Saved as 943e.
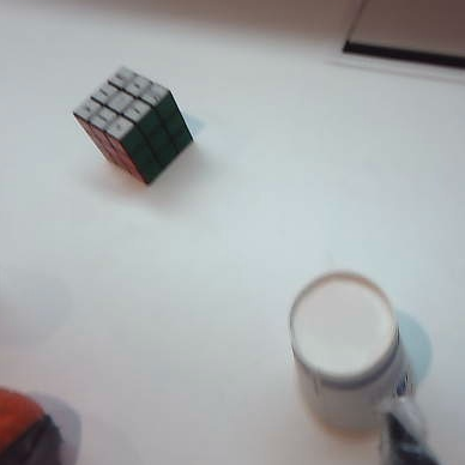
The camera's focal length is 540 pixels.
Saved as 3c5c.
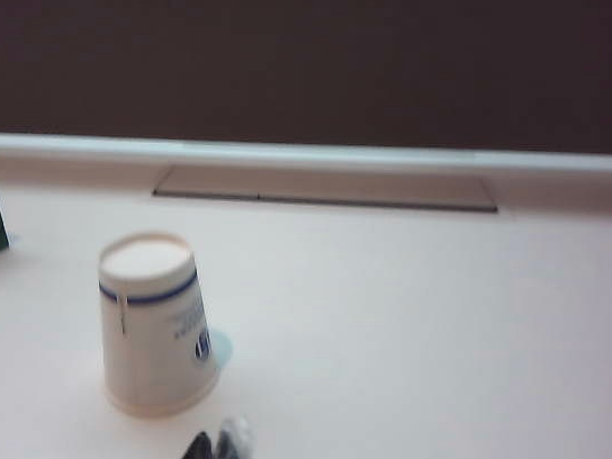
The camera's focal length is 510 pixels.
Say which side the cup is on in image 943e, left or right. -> Right
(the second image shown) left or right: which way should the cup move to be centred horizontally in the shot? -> Right
